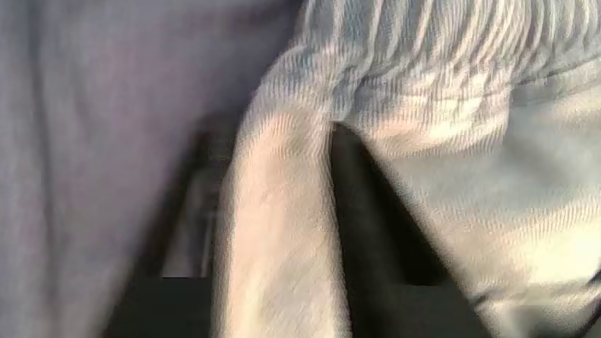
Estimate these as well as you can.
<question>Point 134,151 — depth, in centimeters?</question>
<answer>About 14.4 cm.</answer>
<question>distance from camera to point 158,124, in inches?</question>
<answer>The depth is 5.7 in.</answer>
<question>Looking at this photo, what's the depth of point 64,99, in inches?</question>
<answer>The depth is 5.1 in.</answer>
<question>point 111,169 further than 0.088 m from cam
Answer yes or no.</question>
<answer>yes</answer>
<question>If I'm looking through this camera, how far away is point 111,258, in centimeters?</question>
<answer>15.1 cm from the camera.</answer>
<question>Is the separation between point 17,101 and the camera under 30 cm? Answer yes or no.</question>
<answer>yes</answer>
